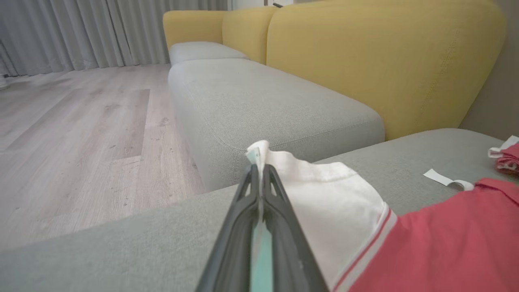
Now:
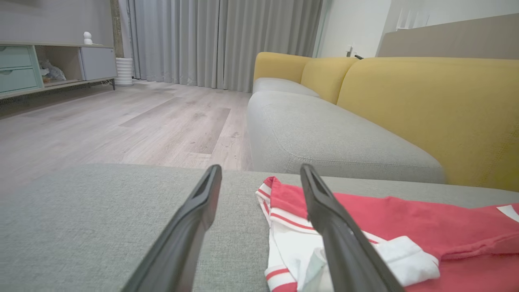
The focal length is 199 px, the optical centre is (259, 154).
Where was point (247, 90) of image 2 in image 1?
[164, 61]
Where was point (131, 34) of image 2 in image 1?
out of view
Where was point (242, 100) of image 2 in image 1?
[161, 75]
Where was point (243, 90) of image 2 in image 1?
[159, 61]
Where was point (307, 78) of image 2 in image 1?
[228, 36]
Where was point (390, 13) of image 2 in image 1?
out of view
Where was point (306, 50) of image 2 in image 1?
[219, 1]
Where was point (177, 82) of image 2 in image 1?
[71, 68]
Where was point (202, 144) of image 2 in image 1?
[126, 145]
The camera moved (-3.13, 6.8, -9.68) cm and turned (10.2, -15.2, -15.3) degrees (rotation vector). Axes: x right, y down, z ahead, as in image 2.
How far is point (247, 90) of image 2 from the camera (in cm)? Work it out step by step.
Match in image 1: (164, 61)
Lens distortion: small
Corrected for the turn = (164, 61) rotated by (-10.2, 15.2, 15.3) degrees = (246, 94)
Parallax in y = 94 − 90 = 4 px, too small to triangulate
Estimated depth ≈ 347.7 cm
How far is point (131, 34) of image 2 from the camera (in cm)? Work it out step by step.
Match in image 1: out of view, so can't triangulate
Estimated depth ≈ 303.2 cm
